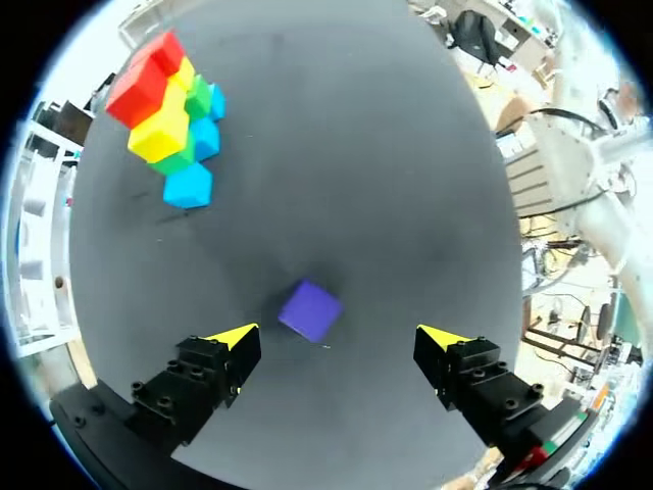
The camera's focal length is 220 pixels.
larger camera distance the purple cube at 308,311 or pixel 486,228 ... pixel 486,228
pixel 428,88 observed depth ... 18 cm
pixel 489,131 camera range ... 19 cm
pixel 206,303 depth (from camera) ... 16 cm
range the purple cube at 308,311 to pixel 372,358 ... 8 cm
